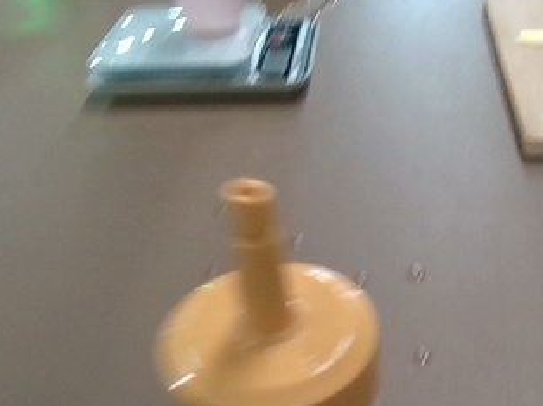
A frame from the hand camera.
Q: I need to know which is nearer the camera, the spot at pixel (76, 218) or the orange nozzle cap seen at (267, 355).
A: The orange nozzle cap seen at (267, 355)
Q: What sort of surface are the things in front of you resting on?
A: A plain grey-brown surface
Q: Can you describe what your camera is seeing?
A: An orange-yellow object with a round body and a narrow spout is in the foreground, with a silvery device like a kitchen scale holding something pink behind it and part of a wooden board at the right.
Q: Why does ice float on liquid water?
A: Water expands as it freezes, so ice is less dense than liquid water.
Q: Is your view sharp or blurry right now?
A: It's blurry, as if the camera was moving.
